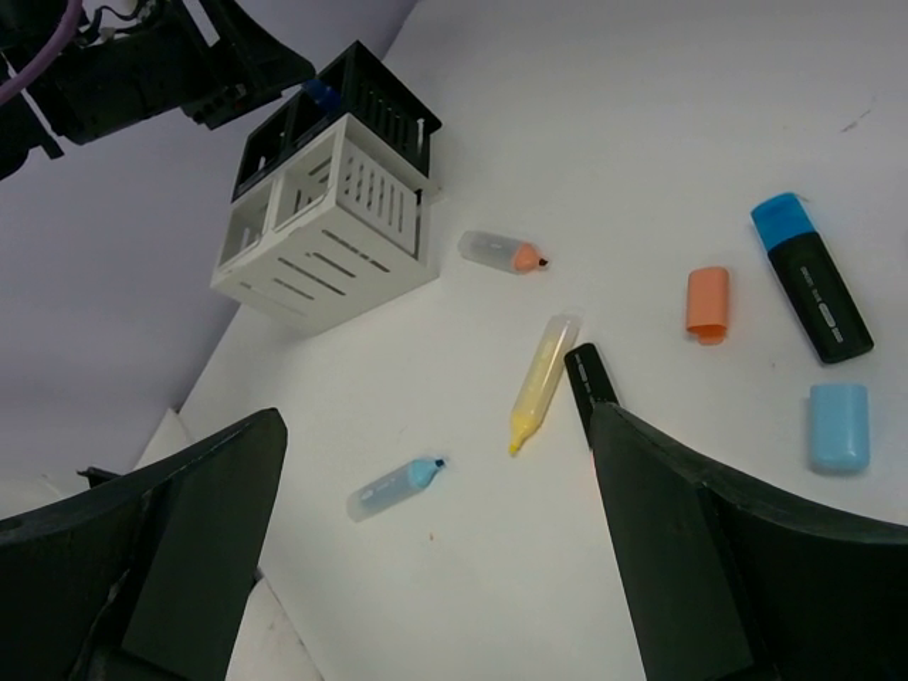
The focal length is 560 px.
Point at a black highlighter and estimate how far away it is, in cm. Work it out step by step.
Position in the image: (589, 383)
Opposite edges: (574, 394), (609, 383)
Size in the image = sqrt((609 - 574)^2 + (394 - 383)^2) = 37 px
Physical size: about 2.4 cm
Depth = focal length * physical size / size in the image = 560 * 2.4 / 37 = 36.3 cm
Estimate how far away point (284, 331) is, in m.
0.68
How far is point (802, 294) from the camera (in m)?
0.30
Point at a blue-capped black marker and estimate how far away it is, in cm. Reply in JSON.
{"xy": [812, 277], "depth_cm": 29.6}
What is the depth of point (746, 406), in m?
0.31
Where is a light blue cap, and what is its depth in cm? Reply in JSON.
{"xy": [837, 426], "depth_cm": 26.1}
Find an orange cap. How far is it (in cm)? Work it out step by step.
Position in the image: (708, 302)
Opposite edges: (707, 267), (707, 344)
Size in the image = 344 - 267 = 77 px
Physical size: about 4.6 cm
Depth = focal length * physical size / size in the image = 560 * 4.6 / 77 = 33.5 cm
